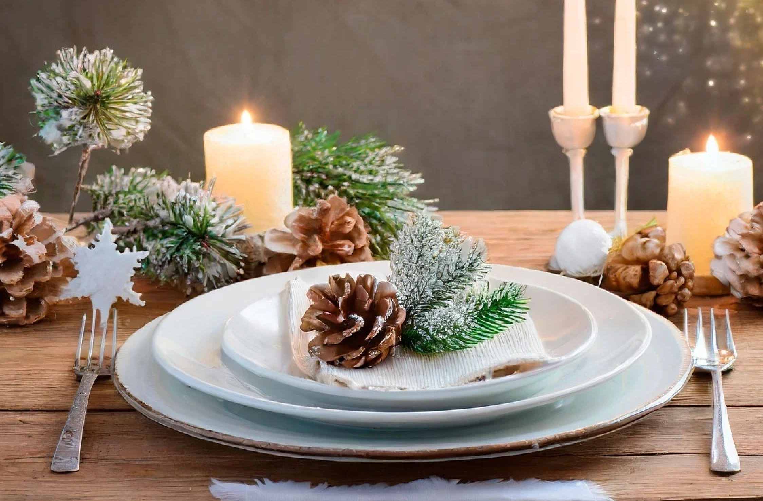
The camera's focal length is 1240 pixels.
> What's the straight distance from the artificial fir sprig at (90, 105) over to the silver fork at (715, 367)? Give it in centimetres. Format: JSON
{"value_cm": 43.2}
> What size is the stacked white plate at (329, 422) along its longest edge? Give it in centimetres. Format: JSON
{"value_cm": 27.1}
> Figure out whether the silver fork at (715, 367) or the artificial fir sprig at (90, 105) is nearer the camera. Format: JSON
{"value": "silver fork"}
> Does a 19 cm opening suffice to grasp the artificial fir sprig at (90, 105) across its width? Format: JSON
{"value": true}
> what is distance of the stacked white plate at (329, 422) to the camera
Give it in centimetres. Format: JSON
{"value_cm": 55.4}
